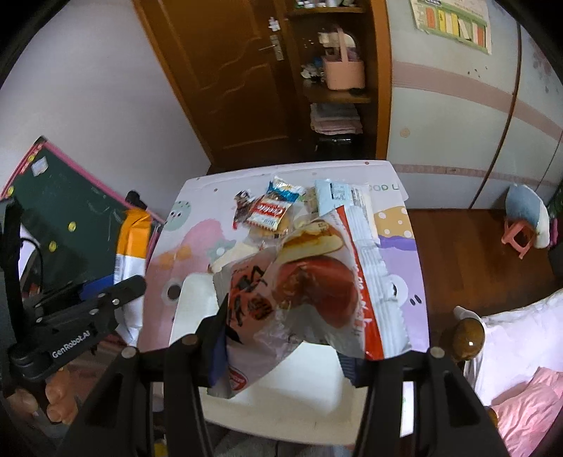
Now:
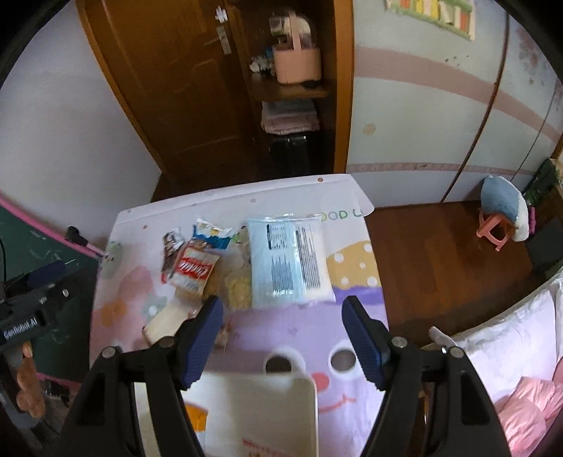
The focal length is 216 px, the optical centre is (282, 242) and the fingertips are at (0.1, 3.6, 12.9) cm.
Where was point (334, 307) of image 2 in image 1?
[379, 248]
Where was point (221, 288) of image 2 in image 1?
[291, 226]
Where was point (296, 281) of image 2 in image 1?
[352, 222]
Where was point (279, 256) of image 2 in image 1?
[339, 204]
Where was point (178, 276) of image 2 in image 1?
[256, 214]
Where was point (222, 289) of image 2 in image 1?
[292, 227]
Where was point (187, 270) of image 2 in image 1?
[264, 211]
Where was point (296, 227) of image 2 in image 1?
[352, 188]
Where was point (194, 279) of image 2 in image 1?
[270, 217]
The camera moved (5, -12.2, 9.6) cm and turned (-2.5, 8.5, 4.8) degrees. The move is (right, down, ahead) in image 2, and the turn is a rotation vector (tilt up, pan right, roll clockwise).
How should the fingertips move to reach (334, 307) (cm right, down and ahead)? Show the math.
In image 1: (379, 248)
Lens distortion: small
With the camera's turn undone = (379, 248) rotated by (2.5, -8.5, -4.8) degrees = (342, 232)
Parallax in y = 232 − 307 = -75 px
Pixels from centre = 232 − 242 = -10 px
Depth = (focal length × move down − pixels from centre × move ahead) / parallax = (216 × (-12.2) − (-10) × 9.6) / (-75) = (-2635.2 − (-96)) / (-75) = -2539.2 / (-75) = 33.9 cm
Right of the camera ≈ 8.6 cm
Down from the camera ≈ 10.8 cm
Offset = (right, down, depth) − fingertips = (8.6, 10.8, 33.9) − (0.1, 3.6, 12.9) = (8.5, 7.2, 21.0) cm
Would closing now pinch that exact spot? no
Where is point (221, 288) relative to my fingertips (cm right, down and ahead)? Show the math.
In image 1: (291, 226)
Lens distortion: small
With the camera's turn undone = (291, 226) rotated by (2.5, -8.5, -4.8) degrees = (257, 217)
Parallax in y = 217 − 288 = -71 px
Pixels from centre = 217 − 242 = -25 px
Depth = (focal length × move down − pixels from centre × move ahead) / parallax = (216 × (-12.2) − (-25) × 9.6) / (-71) = (-2635.2 − (-240)) / (-71) = -2395.2 / (-71) = 33.7 cm
Right of the camera ≈ -10.0 cm
Down from the camera ≈ 7.5 cm
Offset = (right, down, depth) − fingertips = (-10.0, 7.5, 33.7) − (0.1, 3.6, 12.9) = (-10.1, 3.9, 20.8) cm
Would closing now pinch that exact spot? no
